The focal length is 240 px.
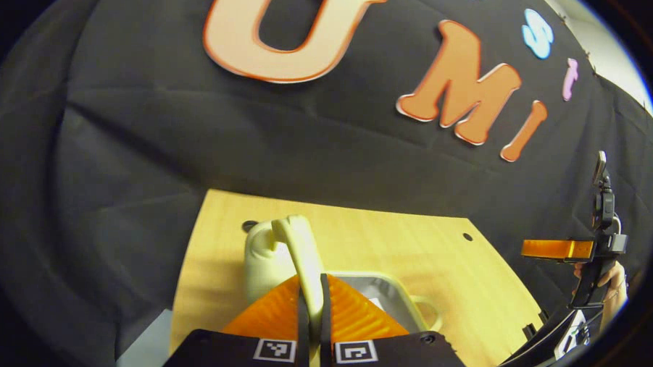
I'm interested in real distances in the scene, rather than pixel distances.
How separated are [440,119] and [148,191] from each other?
862 millimetres

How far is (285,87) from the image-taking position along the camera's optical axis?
1.449ft

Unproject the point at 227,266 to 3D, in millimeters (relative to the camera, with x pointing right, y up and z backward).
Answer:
(-220, -211, -455)

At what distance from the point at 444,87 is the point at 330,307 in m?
0.58

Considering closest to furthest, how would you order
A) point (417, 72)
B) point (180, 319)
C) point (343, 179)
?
point (180, 319) < point (417, 72) < point (343, 179)

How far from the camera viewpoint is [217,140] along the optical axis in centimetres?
51.4

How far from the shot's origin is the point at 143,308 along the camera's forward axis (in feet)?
1.92

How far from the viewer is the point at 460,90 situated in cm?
48.2

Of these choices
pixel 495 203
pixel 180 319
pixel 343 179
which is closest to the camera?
pixel 180 319

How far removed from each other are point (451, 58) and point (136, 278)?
1227 millimetres

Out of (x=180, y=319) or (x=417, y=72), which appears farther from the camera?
(x=417, y=72)

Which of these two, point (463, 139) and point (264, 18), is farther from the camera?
point (463, 139)

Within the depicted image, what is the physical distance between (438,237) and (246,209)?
0.70 m

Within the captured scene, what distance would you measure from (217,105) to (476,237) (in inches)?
43.67

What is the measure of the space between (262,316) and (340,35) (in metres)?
0.49

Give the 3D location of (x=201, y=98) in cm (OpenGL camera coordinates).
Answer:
(-27.4, 21.4, -42.8)

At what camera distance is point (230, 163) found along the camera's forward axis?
56.8 centimetres

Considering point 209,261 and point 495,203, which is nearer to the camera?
point 209,261

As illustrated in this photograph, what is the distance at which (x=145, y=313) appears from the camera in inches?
23.32

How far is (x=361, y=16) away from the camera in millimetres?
342

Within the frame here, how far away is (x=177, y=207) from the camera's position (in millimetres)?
628

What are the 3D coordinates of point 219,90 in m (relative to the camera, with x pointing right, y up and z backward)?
(-0.228, 0.227, -0.423)

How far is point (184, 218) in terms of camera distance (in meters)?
0.66
